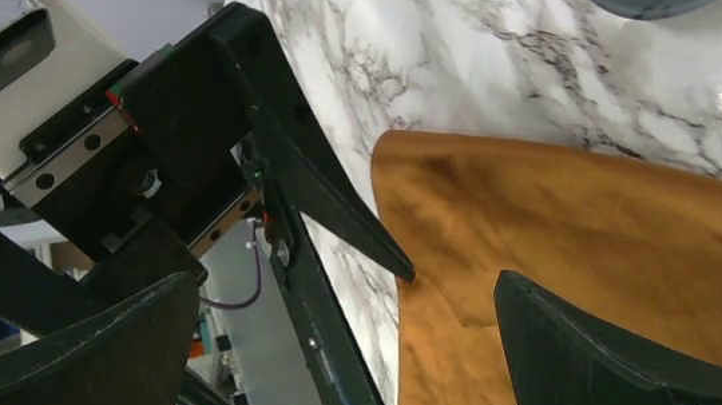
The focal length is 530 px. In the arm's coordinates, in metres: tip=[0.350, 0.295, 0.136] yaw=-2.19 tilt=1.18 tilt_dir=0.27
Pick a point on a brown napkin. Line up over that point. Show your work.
Brown napkin: at (673, 254)
Spot straight below the gripper: (611, 228)
Gap right in the image ≈ 0.025 m
Gap up in the image ≈ -0.003 m
Image right, in the arm's axes = (cos(yaw), sin(yaw)) = (cos(-2.19), sin(-2.19)) = (-0.580, -0.814)
Image up, in the arm's axes = (-sin(yaw), cos(yaw)) = (0.814, -0.580)
Move = gap right × image right + gap up × image up = 0.025 × (-0.580, -0.814) + (-0.003) × (0.814, -0.580) = (-0.017, -0.019) m
New position = tip + move = (0.350, 0.295) + (-0.017, -0.019) = (0.333, 0.276) m
Distance to move = √((-0.017)² + (-0.019)²) = 0.025 m
Lined up before the move (within 0.02 m)? 0.025 ≥ 0.02, so no
